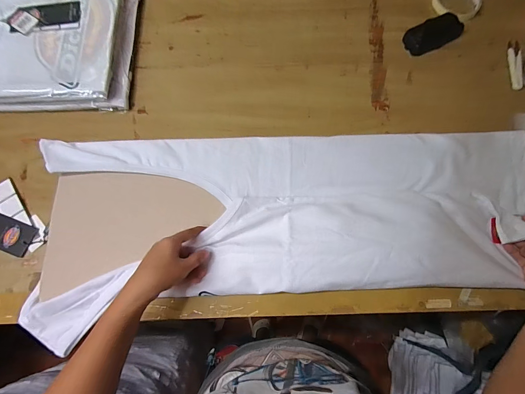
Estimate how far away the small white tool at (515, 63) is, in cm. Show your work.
Opposite edges: (512, 41), (517, 90)
True size across the view ≈ 9.0 cm
Apparent size = √((517 - 512)² + (90 - 41)²) = 49 px
Focal length ≈ 280 px
Depth = focal length · true size / apparent size = 280 · 9.0 / 49 = 51.4 cm
